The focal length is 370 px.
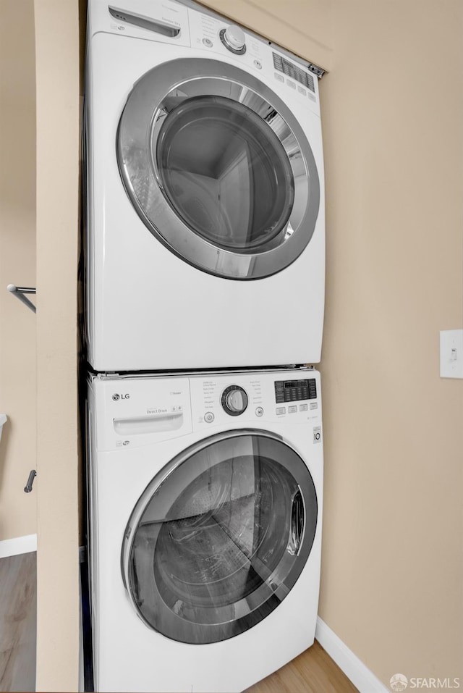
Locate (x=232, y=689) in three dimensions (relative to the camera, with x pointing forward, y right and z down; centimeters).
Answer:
(102, 0, 94)

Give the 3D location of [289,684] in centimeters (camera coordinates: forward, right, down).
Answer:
(110, 17, 100)

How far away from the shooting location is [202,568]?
1005mm

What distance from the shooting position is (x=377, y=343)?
3.56ft

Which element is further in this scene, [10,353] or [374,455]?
[10,353]

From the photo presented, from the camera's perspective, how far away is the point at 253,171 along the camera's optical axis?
3.60ft

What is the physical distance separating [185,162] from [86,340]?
584mm

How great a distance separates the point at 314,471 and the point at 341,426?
172mm

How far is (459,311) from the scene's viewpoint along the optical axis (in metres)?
0.86

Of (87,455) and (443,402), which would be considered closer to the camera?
(443,402)

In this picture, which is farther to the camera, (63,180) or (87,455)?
(87,455)

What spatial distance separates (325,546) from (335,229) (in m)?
1.08

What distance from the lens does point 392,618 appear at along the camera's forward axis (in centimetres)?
100

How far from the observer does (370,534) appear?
109 cm

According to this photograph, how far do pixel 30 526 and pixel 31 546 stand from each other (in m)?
0.09

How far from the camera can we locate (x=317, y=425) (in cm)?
118

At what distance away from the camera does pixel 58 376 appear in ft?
2.95

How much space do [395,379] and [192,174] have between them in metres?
0.79

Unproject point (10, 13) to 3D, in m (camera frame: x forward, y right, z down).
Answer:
(1.32, -0.79, -1.18)

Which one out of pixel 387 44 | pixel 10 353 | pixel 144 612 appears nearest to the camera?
pixel 144 612

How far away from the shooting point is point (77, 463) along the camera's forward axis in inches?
35.6

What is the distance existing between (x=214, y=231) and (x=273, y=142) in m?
0.36

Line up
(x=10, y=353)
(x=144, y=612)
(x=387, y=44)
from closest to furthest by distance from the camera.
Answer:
(x=144, y=612) < (x=387, y=44) < (x=10, y=353)
